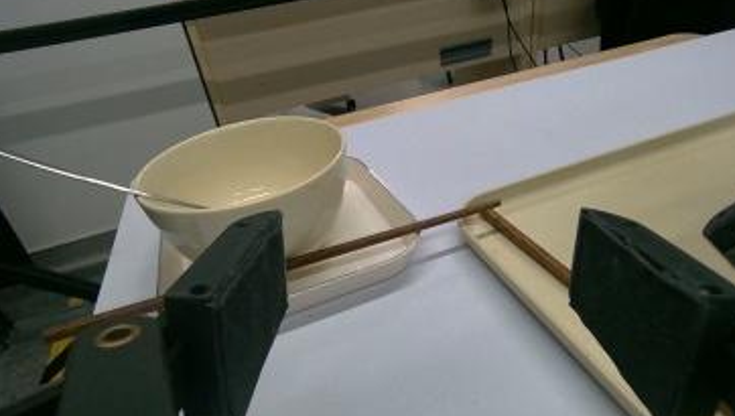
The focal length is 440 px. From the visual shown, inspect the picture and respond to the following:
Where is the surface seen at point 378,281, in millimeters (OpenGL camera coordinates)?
(6, -41, -246)

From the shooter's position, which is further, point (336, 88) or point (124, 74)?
point (336, 88)

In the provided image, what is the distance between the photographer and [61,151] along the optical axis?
128.4 centimetres

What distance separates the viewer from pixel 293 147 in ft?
0.999

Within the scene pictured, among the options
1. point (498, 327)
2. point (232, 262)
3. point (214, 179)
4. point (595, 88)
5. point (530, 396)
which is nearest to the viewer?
point (232, 262)

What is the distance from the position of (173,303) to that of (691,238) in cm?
27.3

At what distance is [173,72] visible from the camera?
1285 mm

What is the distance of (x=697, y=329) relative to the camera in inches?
2.55

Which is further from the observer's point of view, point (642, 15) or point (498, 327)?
point (642, 15)

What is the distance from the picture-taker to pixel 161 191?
0.266 metres

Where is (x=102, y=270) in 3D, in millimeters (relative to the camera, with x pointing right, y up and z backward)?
(-829, -197, -1400)

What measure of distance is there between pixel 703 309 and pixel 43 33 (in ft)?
3.815

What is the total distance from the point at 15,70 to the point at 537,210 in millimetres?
1392

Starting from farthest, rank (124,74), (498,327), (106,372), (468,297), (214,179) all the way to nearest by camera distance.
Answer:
(124,74)
(214,179)
(468,297)
(498,327)
(106,372)

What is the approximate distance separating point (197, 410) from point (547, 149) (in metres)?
0.348

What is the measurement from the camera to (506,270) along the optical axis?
22.5cm

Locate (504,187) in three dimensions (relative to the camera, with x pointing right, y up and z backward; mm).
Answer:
(93, 14, -295)

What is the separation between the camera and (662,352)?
71mm

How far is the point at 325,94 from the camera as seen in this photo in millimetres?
1514

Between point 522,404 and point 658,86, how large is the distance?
0.416 metres

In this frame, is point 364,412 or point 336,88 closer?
point 364,412

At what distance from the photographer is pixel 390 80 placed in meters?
1.567

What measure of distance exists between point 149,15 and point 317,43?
22.26 inches
